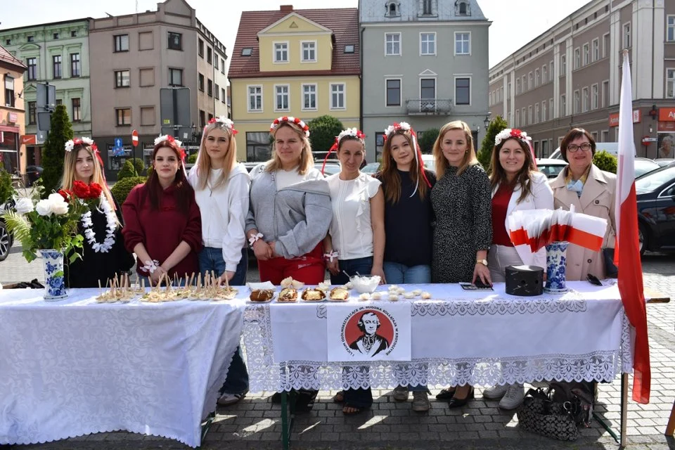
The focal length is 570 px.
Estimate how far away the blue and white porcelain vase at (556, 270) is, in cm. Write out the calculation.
Opposite edges: (557, 242), (555, 293)
True size ≈ 33.9 cm
Size in the image = sqrt((557 - 555)^2 + (293 - 242)^2) = 51 px
Depth = focal length * true size / size in the image = 570 * 33.9 / 51 = 378.9 cm
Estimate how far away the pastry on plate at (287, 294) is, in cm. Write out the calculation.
Opposite edges: (278, 295), (298, 295)
True size ≈ 13.0 cm
Size in the image = 298 - 278 = 20 px
Depth = focal length * true size / size in the image = 570 * 13.0 / 20 = 370.5 cm
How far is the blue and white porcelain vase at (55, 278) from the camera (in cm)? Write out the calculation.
Opposite edges: (51, 249), (55, 300)
True size ≈ 33.9 cm
Size in the image = sqrt((55 - 51)^2 + (300 - 249)^2) = 51 px
Depth = focal length * true size / size in the image = 570 * 33.9 / 51 = 378.9 cm
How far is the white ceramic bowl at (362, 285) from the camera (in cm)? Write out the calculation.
Opposite edges: (348, 283), (379, 284)
True size ≈ 20.8 cm
Size in the image = sqrt((379 - 348)^2 + (284 - 283)^2) = 31 px
Depth = focal length * true size / size in the image = 570 * 20.8 / 31 = 382.5 cm
